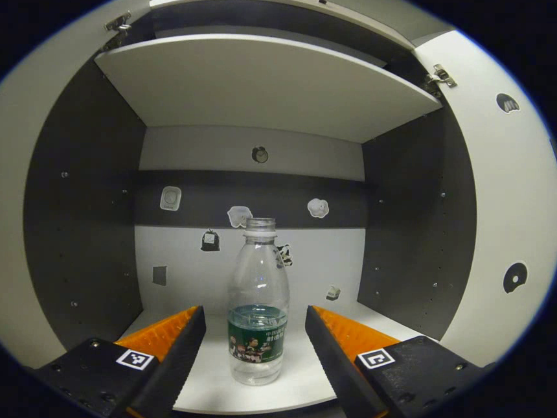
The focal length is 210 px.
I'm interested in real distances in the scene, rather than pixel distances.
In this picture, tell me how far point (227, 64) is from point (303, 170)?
0.878ft

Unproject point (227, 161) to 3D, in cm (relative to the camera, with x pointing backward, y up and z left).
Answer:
(-36.8, 10.1, 9.3)

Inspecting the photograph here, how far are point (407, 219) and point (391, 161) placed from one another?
0.138 meters

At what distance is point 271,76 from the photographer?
227mm

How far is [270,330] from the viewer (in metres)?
0.160

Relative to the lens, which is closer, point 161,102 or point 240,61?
point 240,61

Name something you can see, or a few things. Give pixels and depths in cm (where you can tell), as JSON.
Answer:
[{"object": "open doors", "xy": [502, 196]}, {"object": "clear plastic bottle", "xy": [258, 299]}, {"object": "back wall", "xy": [318, 207], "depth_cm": 40.8}]

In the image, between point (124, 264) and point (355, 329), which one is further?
point (124, 264)

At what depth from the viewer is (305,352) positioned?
0.797 ft

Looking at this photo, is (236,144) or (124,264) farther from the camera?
(236,144)

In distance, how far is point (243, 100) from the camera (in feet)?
0.955

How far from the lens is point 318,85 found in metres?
0.248

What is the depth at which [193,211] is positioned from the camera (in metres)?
0.342

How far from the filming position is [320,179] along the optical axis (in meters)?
0.415

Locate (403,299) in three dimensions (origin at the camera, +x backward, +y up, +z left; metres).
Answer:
(-0.297, -0.183, -0.237)

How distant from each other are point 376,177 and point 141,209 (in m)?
0.482

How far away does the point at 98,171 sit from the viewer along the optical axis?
0.624 ft

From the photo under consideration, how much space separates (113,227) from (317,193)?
1.224 feet
